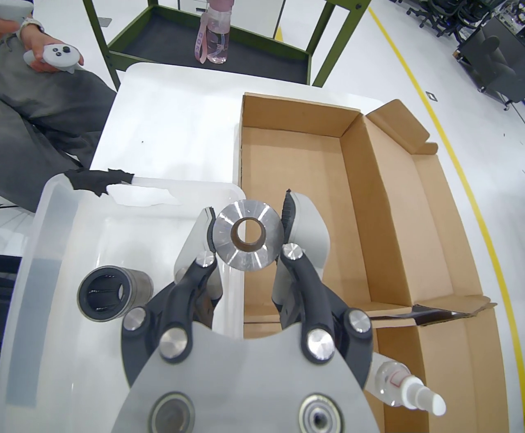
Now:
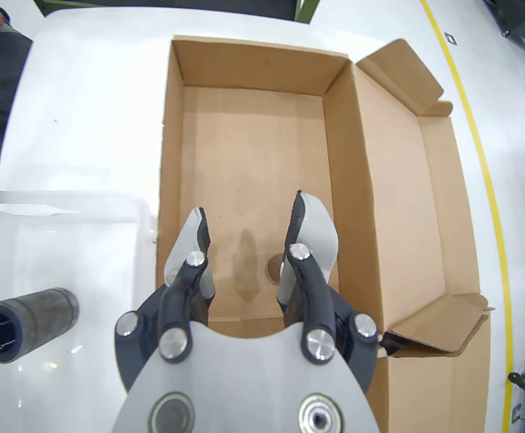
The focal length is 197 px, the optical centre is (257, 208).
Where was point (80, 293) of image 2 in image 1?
[154, 278]
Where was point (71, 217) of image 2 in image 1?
[159, 211]
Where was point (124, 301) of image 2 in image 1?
hidden
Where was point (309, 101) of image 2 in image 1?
[330, 140]
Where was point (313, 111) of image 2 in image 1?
[333, 148]
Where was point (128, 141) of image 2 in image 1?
[199, 162]
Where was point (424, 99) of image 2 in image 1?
[415, 141]
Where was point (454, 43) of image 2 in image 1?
[435, 100]
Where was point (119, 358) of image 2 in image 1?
on the gripper
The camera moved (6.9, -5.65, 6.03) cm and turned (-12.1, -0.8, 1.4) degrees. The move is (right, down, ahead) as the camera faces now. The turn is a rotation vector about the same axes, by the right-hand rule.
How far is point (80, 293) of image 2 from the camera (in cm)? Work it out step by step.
Match in image 1: (154, 278)
Lens distortion: too large to triangulate
Estimated depth ≈ 20.9 cm
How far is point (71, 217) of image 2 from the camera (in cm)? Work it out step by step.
Match in image 1: (159, 211)
Lens distortion: too large to triangulate
Estimated depth ≈ 19.9 cm
